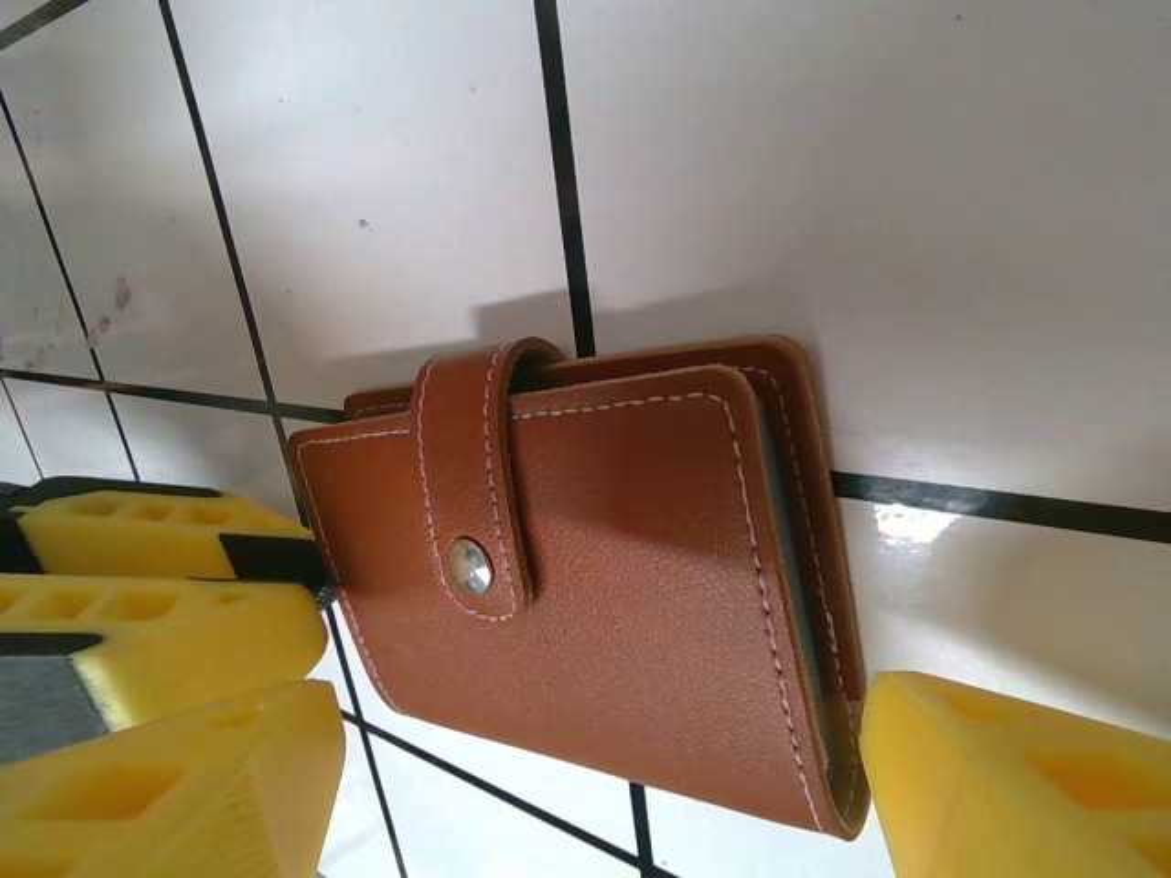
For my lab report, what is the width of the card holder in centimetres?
About 7.1 centimeters across.

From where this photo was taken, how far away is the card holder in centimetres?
I'd estimate 11.0 centimeters.

